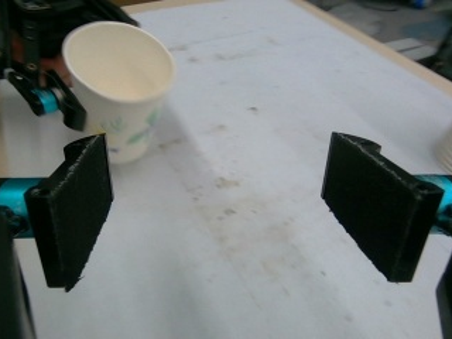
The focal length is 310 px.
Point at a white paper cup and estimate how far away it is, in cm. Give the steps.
Location: (119, 61)
Endpoints: (106, 21), (146, 147)
Size in pixels = √((146 - 106)² + (147 - 21)²) = 132 px
Actual size ≈ 10.2 cm
Depth = focal length × actual size / size in pixels = 310 × 10.2 / 132 = 24.0 cm
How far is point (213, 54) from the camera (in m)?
0.430
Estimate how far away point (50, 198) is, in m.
0.068
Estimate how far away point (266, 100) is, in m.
0.362
